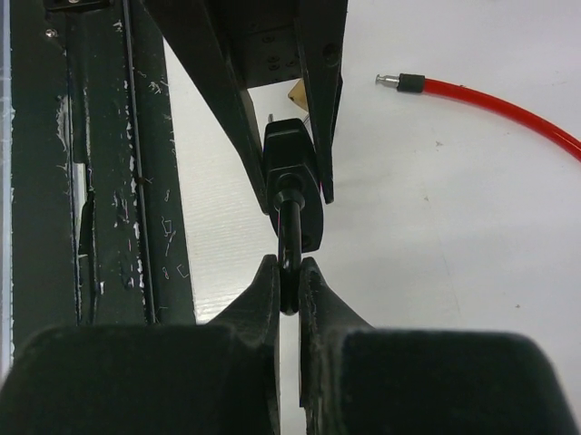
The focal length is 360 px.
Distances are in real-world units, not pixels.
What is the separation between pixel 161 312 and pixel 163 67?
0.262 meters

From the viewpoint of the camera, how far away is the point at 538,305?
324 millimetres

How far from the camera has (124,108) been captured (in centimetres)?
37.3

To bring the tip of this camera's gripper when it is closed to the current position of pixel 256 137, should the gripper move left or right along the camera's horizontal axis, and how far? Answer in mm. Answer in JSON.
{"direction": "left", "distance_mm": 19}

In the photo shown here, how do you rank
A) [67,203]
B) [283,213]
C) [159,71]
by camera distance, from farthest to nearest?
1. [159,71]
2. [67,203]
3. [283,213]

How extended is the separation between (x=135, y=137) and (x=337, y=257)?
0.241 m

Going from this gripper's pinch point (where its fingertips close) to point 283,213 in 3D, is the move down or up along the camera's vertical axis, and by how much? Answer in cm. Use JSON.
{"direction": "up", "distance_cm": 2.2}

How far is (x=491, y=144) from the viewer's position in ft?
1.187

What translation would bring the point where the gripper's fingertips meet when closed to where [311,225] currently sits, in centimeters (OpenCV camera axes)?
(1.0, -1.7, 3.1)

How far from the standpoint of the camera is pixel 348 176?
1.160ft

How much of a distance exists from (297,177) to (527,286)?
0.282m

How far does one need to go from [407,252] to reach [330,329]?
0.914ft

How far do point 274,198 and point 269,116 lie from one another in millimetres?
221

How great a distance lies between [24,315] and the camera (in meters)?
0.318

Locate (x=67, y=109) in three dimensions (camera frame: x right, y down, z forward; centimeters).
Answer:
(-23.6, -11.8, 36.7)

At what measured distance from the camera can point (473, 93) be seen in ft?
1.197

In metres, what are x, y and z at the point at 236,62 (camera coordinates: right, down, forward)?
(-0.029, -0.081, 0.180)

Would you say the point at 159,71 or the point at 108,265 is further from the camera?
the point at 159,71

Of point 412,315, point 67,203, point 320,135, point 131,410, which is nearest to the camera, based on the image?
point 131,410

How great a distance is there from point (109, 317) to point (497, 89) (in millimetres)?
453

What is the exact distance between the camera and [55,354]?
33 mm

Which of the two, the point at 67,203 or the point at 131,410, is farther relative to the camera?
the point at 67,203

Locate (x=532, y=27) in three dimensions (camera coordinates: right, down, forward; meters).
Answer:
(0.269, -0.219, 0.395)

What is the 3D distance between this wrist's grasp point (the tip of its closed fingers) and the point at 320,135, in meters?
0.068

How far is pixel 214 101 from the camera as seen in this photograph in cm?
16.1

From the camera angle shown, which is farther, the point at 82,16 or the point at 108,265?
the point at 82,16

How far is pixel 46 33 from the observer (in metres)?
0.388
